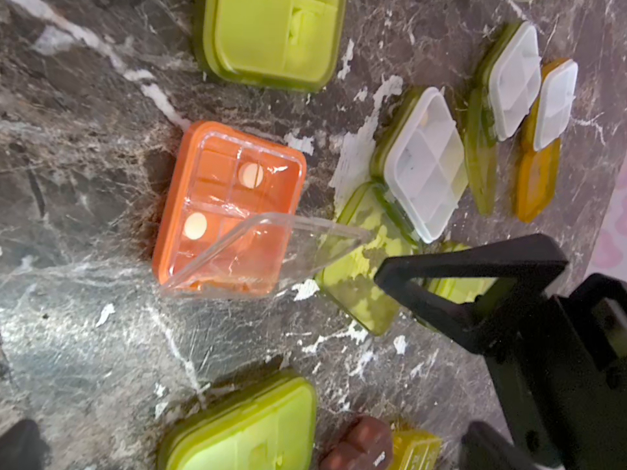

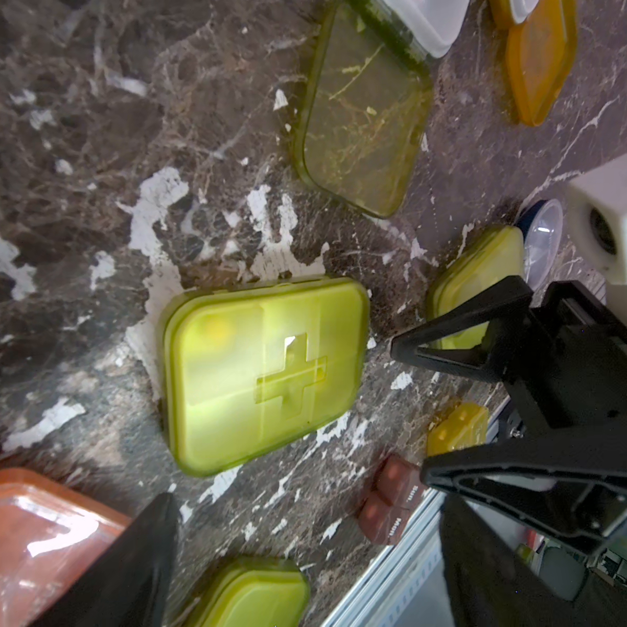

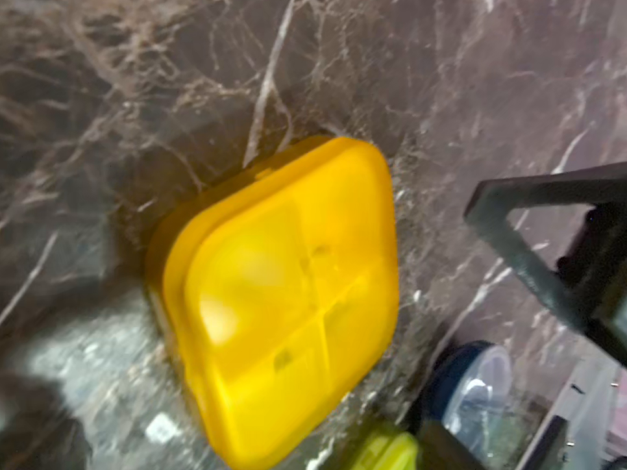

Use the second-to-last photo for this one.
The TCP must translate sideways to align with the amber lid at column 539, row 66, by 6.0 inches right.
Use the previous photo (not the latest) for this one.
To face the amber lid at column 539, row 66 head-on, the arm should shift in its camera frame up.
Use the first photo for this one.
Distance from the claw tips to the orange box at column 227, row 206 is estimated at 4.1 inches.
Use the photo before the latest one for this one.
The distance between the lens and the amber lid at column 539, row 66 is 9.0 inches.
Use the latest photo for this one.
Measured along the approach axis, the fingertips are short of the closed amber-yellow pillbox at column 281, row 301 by 0.8 inches.
